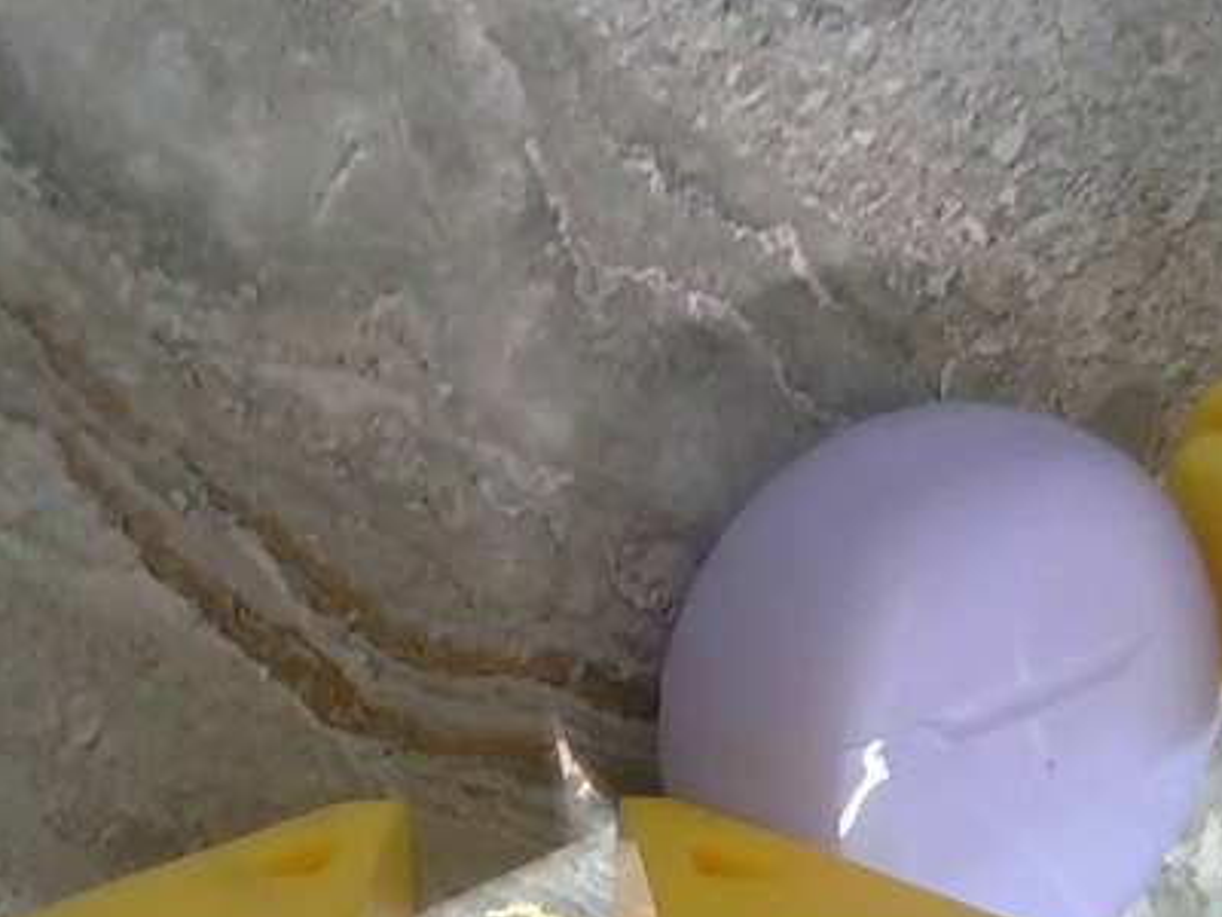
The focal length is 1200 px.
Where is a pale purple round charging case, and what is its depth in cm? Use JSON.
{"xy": [948, 673], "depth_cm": 8.5}
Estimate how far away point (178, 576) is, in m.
0.08
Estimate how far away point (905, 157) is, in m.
0.10
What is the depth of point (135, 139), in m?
0.08
